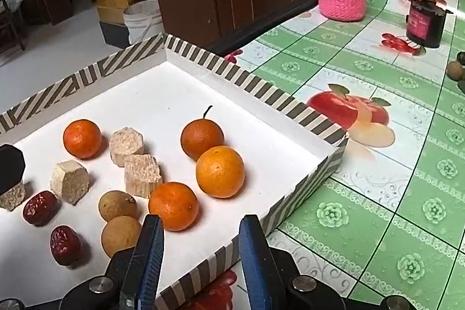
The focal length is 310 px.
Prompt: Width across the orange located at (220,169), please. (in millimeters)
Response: My estimate is 32 millimeters.

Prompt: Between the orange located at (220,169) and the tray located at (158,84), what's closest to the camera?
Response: The orange, I think.

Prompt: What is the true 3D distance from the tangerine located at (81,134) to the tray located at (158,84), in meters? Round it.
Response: ~0.11 meters

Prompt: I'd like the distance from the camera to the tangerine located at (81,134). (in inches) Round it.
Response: I'd say 9 inches.

